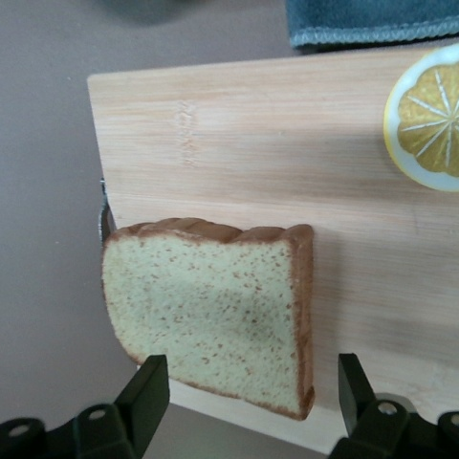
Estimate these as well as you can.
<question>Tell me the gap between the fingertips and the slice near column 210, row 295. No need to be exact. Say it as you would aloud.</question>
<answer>six centimetres</answer>
